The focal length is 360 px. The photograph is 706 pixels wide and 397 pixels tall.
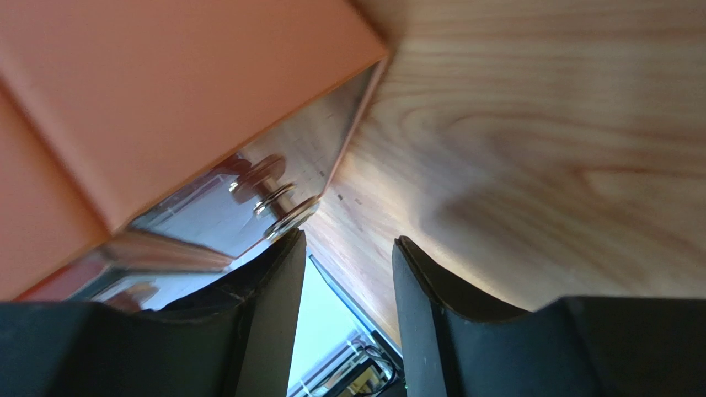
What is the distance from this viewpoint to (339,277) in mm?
530

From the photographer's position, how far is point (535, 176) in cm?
7.7

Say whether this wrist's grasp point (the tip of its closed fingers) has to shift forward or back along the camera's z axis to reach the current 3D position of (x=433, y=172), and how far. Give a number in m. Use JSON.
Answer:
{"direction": "back", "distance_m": 0.037}

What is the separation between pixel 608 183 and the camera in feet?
0.207

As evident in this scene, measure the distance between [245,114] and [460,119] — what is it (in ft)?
0.164

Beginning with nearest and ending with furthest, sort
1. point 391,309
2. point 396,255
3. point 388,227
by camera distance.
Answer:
point 396,255, point 388,227, point 391,309

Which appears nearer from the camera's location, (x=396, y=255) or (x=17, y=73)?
(x=17, y=73)

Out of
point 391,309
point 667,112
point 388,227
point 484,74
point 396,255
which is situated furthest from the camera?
point 391,309

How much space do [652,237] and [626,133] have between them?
0.022 m

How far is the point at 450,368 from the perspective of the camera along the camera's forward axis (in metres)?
0.061

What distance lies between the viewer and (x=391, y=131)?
119 mm

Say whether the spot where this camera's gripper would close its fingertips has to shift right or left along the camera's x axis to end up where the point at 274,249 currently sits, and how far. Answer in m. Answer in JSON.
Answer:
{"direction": "left", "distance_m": 0.023}

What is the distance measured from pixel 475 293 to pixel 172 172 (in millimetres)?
70

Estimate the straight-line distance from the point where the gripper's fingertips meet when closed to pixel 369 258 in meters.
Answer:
0.130

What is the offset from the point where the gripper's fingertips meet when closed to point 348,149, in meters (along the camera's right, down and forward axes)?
(0.001, -0.039, 0.013)

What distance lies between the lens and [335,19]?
0.081 meters

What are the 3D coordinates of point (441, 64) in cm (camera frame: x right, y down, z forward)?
(2.1, -3.0, 8.0)

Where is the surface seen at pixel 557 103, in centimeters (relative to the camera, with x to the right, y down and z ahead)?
(3.7, -1.6, 6.2)

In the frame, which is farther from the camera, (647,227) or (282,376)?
(282,376)

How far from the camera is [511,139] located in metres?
0.076

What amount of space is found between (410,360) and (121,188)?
8.2 cm

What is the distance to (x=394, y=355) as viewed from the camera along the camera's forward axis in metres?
0.518

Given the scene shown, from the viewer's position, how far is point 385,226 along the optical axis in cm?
18.9

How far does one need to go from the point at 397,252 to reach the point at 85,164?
9.0 cm

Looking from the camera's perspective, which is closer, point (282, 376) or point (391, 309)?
point (282, 376)

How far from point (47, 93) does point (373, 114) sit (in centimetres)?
8.6

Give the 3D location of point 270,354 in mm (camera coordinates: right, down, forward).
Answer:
(-19, 39, 88)
